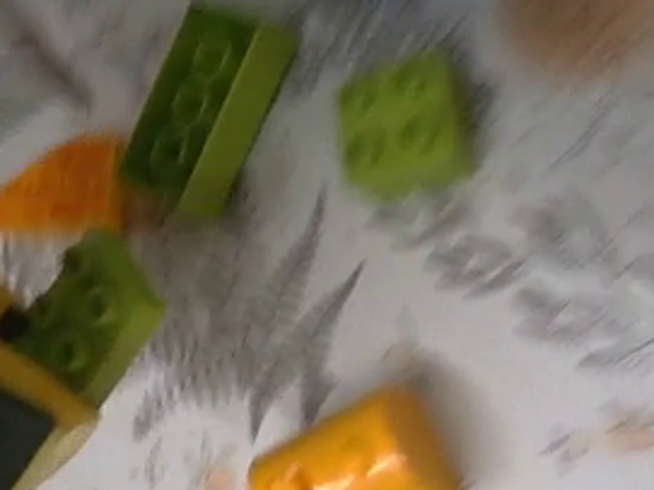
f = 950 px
If the robot picked up the chunky yellow lego @ (372, 469), it would carry it to the green block @ (228, 63) by moving it to the left in the frame.
With the green brick @ (404, 112) as the reference, the green block @ (228, 63) lies to the left in the picture.
Along the image's vertical axis, the green brick @ (404, 112) is displaced from the chunky yellow lego @ (372, 469) in this direction: up.
Toward the green block @ (228, 63), the chunky yellow lego @ (372, 469) must move in the image in this vertical direction: up.
